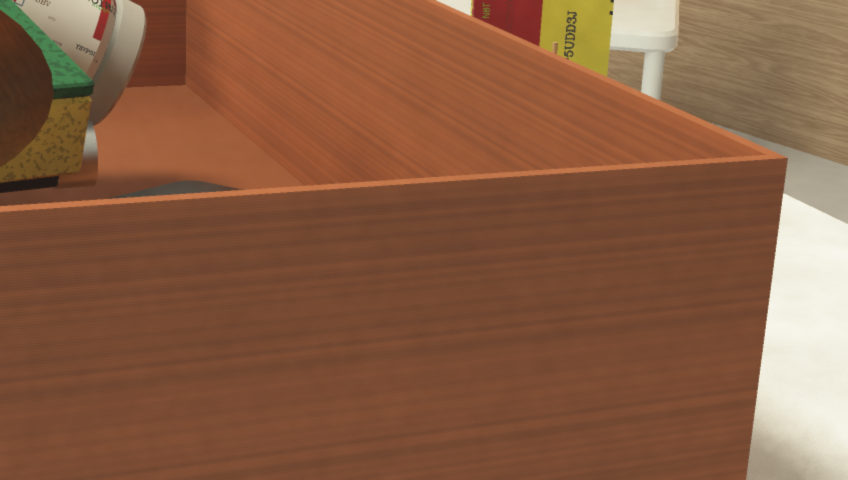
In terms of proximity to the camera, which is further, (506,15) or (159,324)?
(506,15)

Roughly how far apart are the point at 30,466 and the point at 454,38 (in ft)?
0.97

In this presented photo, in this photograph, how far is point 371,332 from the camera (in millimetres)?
402

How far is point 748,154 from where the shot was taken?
447 millimetres

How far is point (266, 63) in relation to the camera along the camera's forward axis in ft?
2.75

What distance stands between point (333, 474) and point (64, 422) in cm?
7.2

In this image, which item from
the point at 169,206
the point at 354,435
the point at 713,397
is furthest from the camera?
the point at 713,397

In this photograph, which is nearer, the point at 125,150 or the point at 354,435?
the point at 354,435

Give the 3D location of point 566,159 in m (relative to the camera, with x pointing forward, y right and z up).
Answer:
(0.544, 0.048, 0.027)

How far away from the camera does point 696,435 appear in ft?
1.49

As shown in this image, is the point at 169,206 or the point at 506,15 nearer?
the point at 169,206

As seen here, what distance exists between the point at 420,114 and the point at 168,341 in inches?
11.48

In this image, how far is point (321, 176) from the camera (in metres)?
0.77

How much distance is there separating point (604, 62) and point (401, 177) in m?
0.22

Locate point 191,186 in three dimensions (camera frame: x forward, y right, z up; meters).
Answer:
(0.608, -0.088, 0.020)

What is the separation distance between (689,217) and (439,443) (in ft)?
0.29

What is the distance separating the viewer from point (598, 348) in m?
0.43

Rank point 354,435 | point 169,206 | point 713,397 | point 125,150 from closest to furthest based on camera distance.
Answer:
point 169,206 → point 354,435 → point 713,397 → point 125,150

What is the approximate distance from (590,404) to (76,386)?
0.14 metres

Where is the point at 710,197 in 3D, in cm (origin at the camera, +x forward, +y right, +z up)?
(43.1, 7.7, 1.1)

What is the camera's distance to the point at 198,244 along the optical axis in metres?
0.38

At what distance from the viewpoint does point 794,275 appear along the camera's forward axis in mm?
715

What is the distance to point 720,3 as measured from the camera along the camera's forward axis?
11.881 feet
